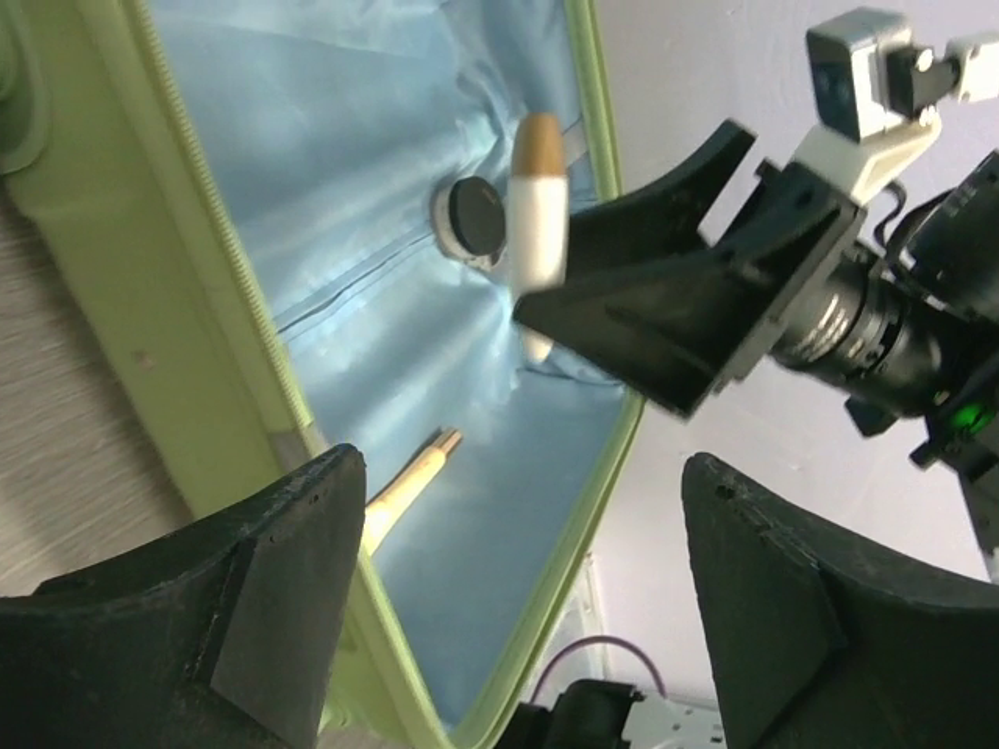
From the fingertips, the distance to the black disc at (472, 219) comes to 41 centimetres.
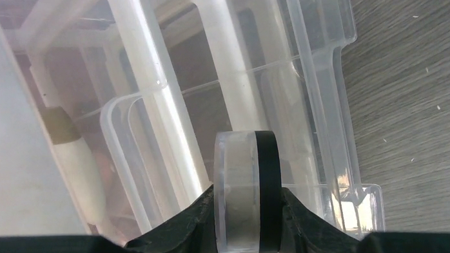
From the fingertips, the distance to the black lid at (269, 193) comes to 3 centimetres.
